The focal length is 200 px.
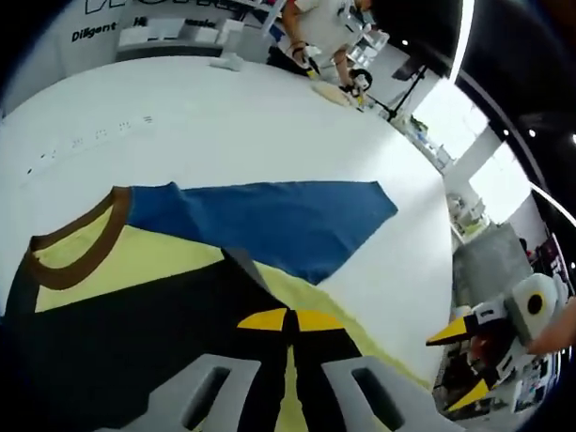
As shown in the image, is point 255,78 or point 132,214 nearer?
point 132,214

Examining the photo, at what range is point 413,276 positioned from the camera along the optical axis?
26.9cm

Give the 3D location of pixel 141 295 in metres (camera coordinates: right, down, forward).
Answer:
(-0.111, 0.059, 0.111)

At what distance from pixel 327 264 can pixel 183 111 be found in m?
0.34

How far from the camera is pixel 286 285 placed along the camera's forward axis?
0.557ft

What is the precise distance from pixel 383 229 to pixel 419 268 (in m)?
0.10

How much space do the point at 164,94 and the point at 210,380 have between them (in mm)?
459

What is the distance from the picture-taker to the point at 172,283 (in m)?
0.13

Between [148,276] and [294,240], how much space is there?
0.15 metres

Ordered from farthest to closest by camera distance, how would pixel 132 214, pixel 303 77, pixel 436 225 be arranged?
1. pixel 303 77
2. pixel 436 225
3. pixel 132 214

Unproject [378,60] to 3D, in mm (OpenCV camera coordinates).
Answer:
(2232, -3958, 3509)

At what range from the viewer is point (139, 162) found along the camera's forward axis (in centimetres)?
18.4

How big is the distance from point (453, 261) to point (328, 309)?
3.870 ft

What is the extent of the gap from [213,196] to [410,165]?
0.82m

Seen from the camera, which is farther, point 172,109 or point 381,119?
point 381,119

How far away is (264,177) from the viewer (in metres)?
0.26

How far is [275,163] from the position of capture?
0.29 meters

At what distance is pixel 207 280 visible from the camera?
0.14m

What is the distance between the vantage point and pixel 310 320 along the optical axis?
0.284 feet

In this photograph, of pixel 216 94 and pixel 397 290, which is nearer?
pixel 397 290

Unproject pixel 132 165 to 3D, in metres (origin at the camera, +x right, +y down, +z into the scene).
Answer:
(-0.184, -0.060, 0.176)

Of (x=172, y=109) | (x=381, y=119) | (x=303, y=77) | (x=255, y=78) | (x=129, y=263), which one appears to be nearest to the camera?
(x=129, y=263)

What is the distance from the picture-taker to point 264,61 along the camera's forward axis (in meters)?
1.53
